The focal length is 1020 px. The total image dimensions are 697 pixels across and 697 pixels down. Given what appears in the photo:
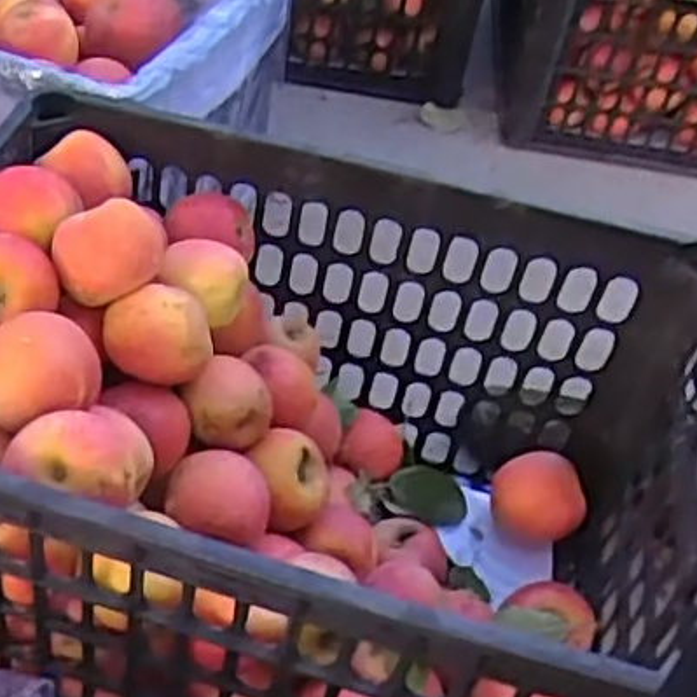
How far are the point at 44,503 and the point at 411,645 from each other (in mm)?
176

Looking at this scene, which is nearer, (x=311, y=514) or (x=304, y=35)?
(x=311, y=514)

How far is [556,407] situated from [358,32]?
0.70 metres

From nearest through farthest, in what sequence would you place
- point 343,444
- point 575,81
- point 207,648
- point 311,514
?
point 207,648 → point 311,514 → point 343,444 → point 575,81

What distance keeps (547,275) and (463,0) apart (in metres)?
0.70

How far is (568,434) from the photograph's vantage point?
2.661 ft

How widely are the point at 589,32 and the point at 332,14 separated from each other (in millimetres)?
311

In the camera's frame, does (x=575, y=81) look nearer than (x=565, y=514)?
No

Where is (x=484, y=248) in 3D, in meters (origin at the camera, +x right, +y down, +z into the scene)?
(0.090, -0.068, 0.717)

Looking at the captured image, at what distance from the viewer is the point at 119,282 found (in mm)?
595

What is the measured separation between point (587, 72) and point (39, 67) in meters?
0.73

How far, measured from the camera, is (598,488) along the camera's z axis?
2.608 feet

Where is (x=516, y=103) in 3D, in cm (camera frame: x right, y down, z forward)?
(20.4, -30.6, 131.7)

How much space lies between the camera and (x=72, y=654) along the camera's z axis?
55.7cm

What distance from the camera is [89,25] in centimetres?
93.9

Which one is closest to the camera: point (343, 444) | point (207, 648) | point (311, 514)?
point (207, 648)

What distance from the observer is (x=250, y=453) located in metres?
0.65

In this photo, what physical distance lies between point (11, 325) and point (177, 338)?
0.364 ft

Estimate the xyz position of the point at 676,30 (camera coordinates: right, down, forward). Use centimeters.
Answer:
(36.3, -35.9, 121.6)

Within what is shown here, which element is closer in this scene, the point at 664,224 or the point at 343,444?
the point at 343,444

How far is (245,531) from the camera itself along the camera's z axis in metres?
0.60

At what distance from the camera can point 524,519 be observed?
786mm

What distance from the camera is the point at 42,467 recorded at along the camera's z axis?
1.591ft
